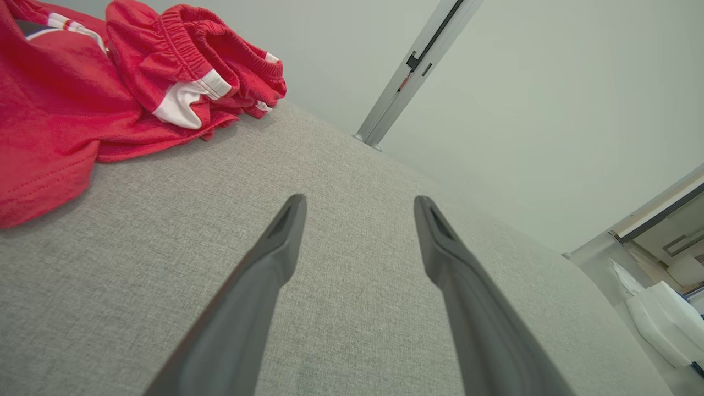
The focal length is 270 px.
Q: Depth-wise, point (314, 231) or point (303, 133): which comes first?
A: Pretty sure it's point (314, 231).
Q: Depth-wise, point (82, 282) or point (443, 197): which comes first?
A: Pretty sure it's point (82, 282).
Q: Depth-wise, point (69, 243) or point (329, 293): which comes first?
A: Pretty sure it's point (69, 243).
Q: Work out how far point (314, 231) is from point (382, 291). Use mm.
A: Straight line: 80 millimeters.
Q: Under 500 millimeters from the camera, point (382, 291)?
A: yes
